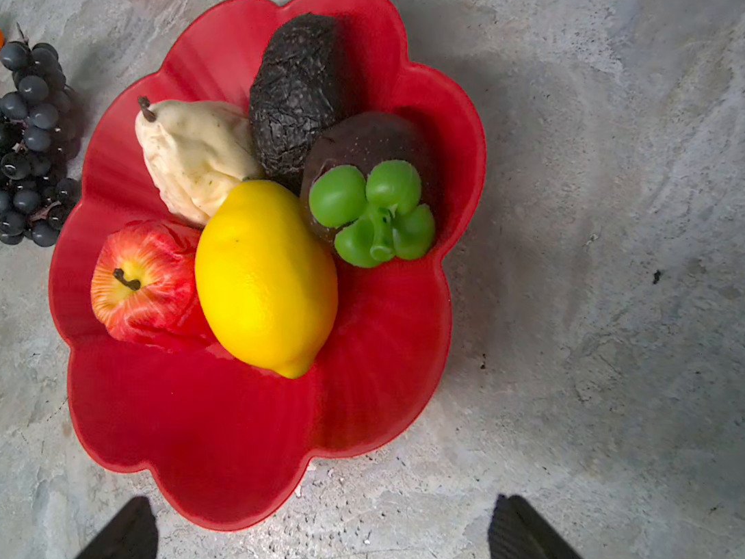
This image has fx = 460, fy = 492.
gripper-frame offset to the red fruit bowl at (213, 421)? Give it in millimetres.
left by 54 millimeters, down by 91 millimeters, forward by 118 millimeters
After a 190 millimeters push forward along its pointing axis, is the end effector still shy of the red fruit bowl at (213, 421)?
no
